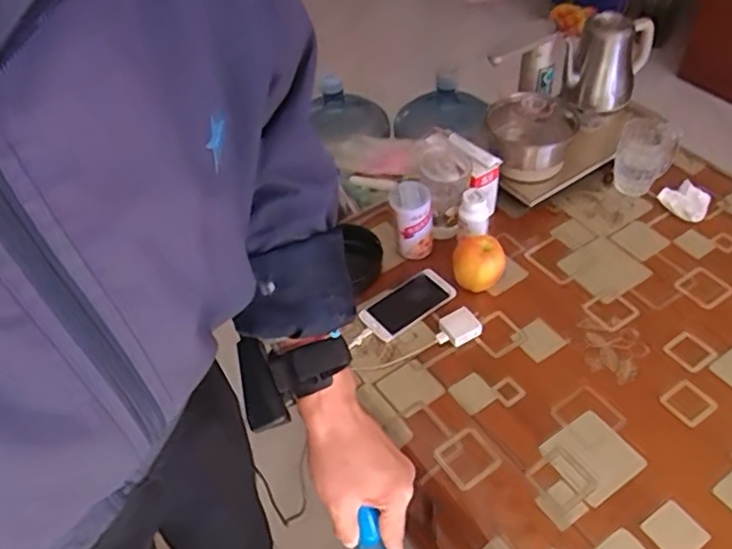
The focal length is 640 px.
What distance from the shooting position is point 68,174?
222 mm

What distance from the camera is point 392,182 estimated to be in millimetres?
1400

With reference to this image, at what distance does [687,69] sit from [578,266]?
1656 mm

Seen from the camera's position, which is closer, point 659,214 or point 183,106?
point 183,106

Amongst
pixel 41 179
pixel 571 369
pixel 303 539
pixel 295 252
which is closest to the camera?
pixel 41 179

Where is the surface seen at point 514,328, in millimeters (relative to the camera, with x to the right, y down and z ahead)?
(223, 81, 951)

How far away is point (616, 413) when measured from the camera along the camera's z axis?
84.8 cm

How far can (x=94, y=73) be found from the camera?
0.693 ft

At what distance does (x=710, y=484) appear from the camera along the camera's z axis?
76.8 cm

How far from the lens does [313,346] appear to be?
450 mm

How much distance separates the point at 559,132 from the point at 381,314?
46.5 centimetres

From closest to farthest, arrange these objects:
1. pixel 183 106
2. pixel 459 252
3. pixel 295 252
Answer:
pixel 183 106
pixel 295 252
pixel 459 252

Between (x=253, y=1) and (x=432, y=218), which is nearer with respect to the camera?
(x=253, y=1)

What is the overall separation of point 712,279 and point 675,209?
15.2 centimetres

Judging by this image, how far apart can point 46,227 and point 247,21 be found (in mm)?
119

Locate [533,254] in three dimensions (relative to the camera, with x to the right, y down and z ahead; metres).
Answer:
(0.281, -0.034, 1.063)

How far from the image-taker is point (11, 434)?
0.236 meters

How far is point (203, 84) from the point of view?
0.258m

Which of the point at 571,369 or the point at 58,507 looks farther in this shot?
the point at 571,369

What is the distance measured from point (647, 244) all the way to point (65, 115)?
98.7 centimetres

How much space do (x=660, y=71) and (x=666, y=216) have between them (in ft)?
4.556

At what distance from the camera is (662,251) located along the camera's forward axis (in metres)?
1.009

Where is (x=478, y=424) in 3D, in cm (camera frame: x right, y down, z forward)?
(15.1, 20.1, 85.3)
